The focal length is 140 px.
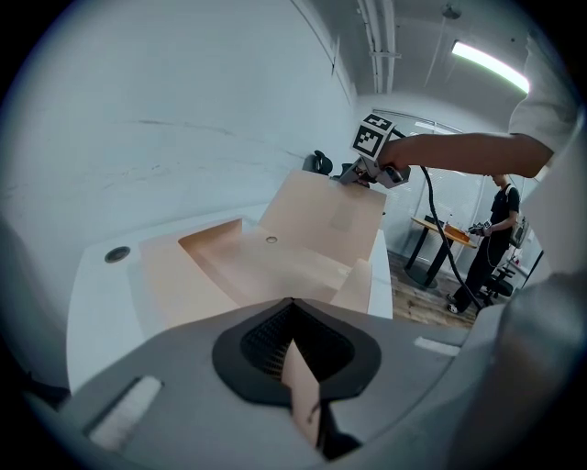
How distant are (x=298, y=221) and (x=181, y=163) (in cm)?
41.9

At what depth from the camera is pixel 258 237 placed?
365 mm

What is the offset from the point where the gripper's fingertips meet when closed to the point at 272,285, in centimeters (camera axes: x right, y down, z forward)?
(-4.3, 3.9, 11.6)

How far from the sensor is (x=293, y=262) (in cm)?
29.5

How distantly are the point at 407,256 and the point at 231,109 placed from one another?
3139mm

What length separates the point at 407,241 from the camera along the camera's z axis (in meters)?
2.136

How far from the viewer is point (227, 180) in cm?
52.0

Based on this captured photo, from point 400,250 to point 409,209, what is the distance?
0.769 metres

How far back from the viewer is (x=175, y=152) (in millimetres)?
316

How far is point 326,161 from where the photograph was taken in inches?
43.21

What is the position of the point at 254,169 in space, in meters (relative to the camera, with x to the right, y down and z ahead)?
(-0.188, -0.299, 0.623)

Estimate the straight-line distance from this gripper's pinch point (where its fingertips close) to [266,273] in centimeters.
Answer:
15.7

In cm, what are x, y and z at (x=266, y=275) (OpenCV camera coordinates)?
(-5.0, 8.3, 24.5)

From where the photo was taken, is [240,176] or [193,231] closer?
[193,231]

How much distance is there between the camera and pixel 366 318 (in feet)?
0.239

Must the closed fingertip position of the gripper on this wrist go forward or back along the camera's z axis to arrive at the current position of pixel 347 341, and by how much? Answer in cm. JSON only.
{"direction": "back", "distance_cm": 5.6}

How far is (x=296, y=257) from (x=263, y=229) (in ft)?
0.486

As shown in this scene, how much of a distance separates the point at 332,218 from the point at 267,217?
19.4 centimetres

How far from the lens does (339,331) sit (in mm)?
61

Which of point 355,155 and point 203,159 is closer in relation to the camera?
point 203,159

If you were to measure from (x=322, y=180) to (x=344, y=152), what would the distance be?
6.519ft

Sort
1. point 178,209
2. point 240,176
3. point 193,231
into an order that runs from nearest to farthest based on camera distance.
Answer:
point 193,231
point 178,209
point 240,176

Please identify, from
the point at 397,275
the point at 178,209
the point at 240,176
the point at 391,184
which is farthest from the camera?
the point at 397,275

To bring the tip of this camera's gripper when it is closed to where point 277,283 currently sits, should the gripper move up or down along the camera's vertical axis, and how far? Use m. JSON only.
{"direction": "down", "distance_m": 0.037}

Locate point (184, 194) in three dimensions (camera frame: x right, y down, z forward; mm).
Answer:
(-364, -124, 387)

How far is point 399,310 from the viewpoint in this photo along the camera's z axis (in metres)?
1.108

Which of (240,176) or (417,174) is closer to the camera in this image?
(240,176)
